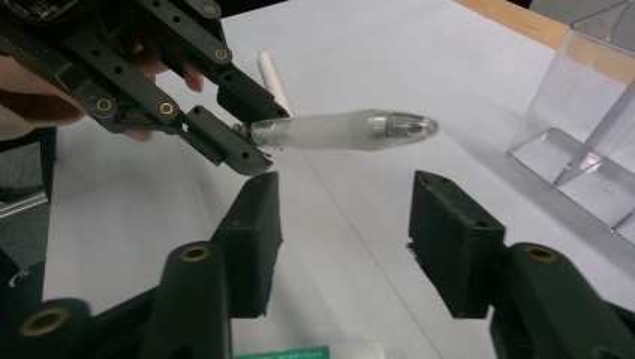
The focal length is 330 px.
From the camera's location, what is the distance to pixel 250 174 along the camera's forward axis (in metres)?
0.145

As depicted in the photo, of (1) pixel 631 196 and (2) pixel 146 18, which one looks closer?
(2) pixel 146 18

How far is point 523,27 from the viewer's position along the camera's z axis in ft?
1.388

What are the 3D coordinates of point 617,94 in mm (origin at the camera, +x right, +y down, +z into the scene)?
(160, -45, 172)

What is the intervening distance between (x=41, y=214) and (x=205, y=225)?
128.3 centimetres

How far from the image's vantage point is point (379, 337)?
0.178 meters

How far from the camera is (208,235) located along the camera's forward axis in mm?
230

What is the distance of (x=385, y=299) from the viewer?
19.1 cm

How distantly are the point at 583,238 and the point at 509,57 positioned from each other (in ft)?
0.724

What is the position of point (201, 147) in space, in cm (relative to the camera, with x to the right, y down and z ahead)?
(-4.9, -1.4, 14.0)

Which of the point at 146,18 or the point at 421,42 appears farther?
the point at 421,42

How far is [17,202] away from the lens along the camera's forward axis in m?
1.168

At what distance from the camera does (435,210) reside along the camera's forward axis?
0.085 metres

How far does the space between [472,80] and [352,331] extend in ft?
0.881

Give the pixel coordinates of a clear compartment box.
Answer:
[592,112]

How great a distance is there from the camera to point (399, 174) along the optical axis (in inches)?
9.91

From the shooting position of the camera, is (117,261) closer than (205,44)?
No

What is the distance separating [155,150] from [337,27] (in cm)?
27.0
